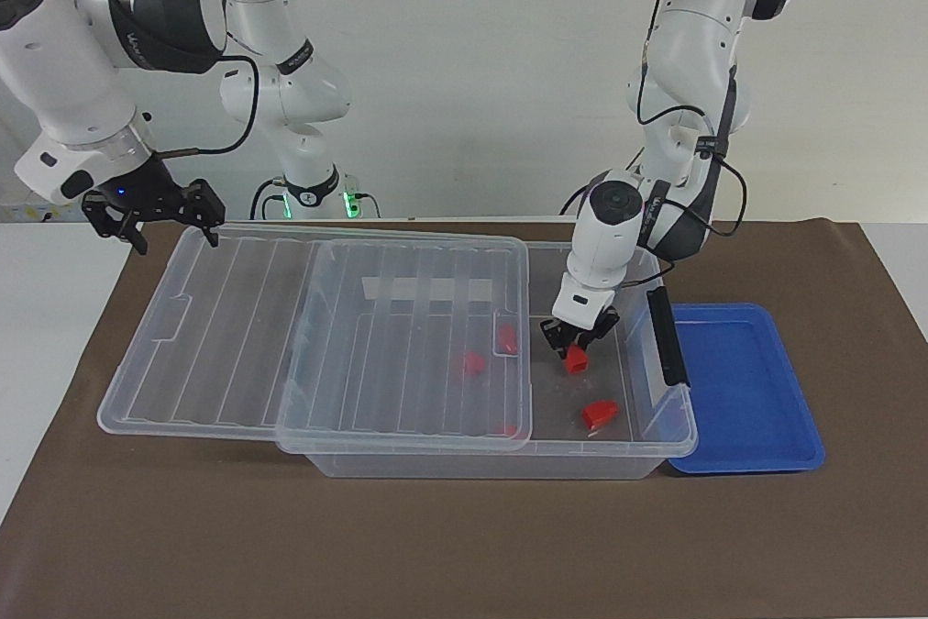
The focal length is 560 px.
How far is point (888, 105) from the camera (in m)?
1.755
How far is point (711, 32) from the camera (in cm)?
74.6
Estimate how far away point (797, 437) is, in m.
0.948
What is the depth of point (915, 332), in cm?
109.7
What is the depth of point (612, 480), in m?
0.910
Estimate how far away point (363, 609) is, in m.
0.794
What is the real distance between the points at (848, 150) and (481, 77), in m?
1.271
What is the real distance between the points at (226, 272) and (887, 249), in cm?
133.1
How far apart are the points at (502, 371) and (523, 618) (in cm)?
34.5
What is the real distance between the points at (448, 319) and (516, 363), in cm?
13.1
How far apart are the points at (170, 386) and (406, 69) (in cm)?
118.6
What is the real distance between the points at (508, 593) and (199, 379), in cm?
53.2
